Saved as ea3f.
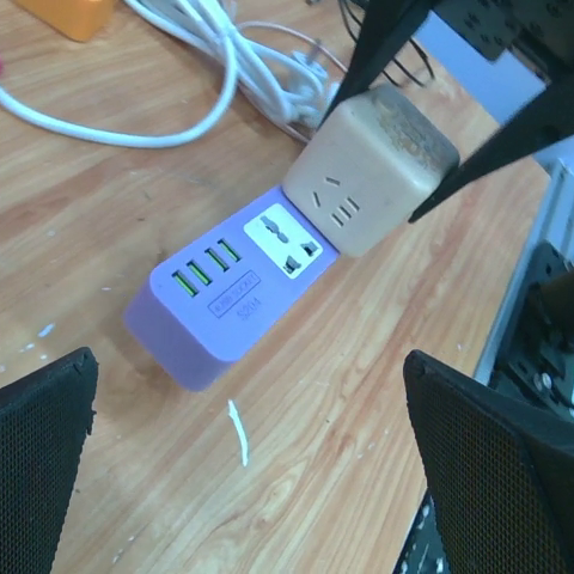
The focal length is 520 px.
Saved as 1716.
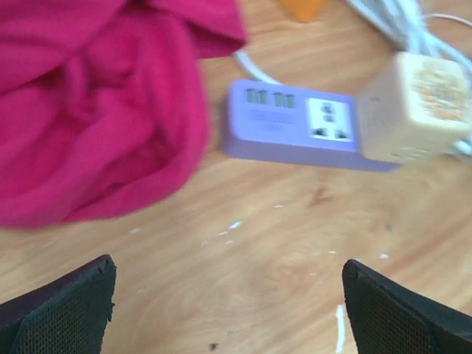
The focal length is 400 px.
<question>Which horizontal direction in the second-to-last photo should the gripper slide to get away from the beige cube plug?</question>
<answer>left</answer>
